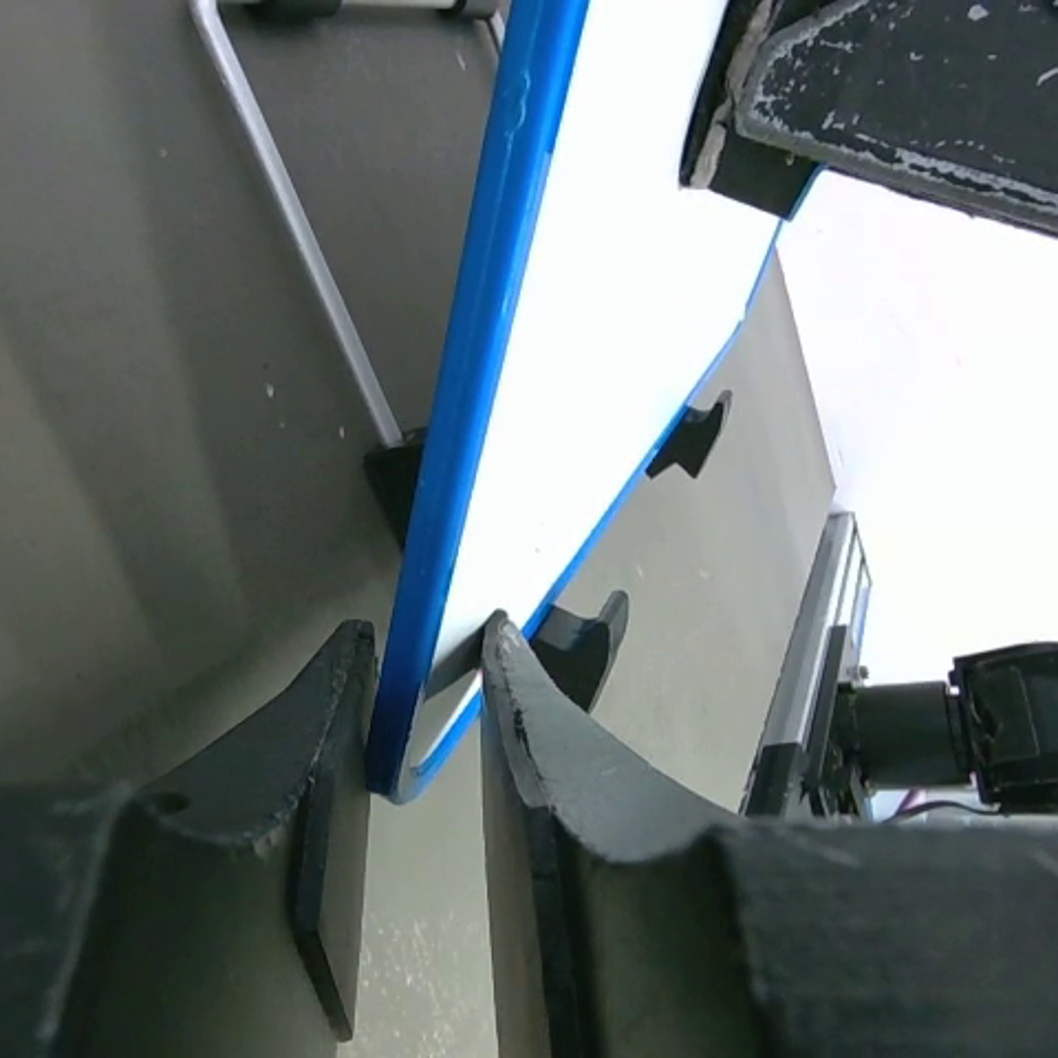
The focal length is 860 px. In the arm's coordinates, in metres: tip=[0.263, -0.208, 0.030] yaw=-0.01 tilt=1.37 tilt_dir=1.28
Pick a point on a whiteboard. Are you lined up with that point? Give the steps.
Whiteboard: pixel (609, 281)
Spot straight below the gripper: (311, 659)
Offset right in the picture ≈ -0.018 m (measured in the arm's xy plane; from this camera angle, the point appears right of the landing spot)
Offset up in the picture ≈ 0.043 m
Picture right, in the arm's axes = (cos(yaw), sin(yaw)) = (cos(-0.01), sin(-0.01)) = (1.000, -0.010)
Picture up, in the arm's axes = (-sin(yaw), cos(yaw)) = (0.010, 1.000)
Move = offset right × picture right + offset up × picture up = -0.018 × (1.000, -0.010) + 0.043 × (0.010, 1.000) = (-0.018, 0.043) m
Goal = tip + move = (0.263, -0.208) + (-0.018, 0.043) = (0.245, -0.165) m
Distance to move = √((-0.018)² + 0.043²) = 0.047 m
Lined up (within 0.02 m)? 0.047 ≥ 0.02, so no
